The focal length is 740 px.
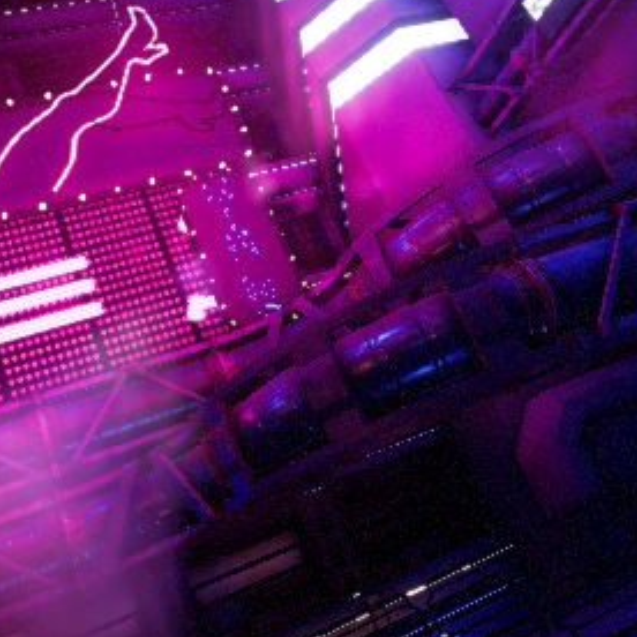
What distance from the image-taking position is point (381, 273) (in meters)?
17.9

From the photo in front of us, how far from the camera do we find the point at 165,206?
23617 mm

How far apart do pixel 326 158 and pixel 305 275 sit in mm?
4315

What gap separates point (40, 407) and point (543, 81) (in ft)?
55.2

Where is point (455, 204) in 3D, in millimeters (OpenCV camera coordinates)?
(2974, -2635, 16675)

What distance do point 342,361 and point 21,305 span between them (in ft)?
39.3

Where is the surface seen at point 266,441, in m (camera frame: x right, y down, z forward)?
(-1.06, 2.25, 14.39)

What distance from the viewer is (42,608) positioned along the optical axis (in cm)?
1885

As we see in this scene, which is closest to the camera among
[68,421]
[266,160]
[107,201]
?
[68,421]

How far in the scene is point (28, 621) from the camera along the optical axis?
20.0 metres

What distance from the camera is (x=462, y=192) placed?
1637 cm

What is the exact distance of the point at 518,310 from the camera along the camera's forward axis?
13.3 metres

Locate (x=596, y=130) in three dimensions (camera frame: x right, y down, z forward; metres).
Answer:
(5.82, -4.09, 16.08)

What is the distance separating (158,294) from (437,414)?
1075cm

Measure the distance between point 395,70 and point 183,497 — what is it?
48.9ft

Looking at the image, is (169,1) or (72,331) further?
(169,1)

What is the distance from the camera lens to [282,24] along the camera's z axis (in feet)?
85.3

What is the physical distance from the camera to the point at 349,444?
1307cm

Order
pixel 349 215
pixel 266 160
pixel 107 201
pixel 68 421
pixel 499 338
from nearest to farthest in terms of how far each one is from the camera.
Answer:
pixel 499 338 < pixel 68 421 < pixel 107 201 < pixel 349 215 < pixel 266 160

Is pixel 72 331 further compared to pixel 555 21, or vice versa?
pixel 72 331

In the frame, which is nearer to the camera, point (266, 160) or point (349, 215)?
point (349, 215)

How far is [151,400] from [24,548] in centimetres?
467

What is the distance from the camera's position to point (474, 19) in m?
22.6
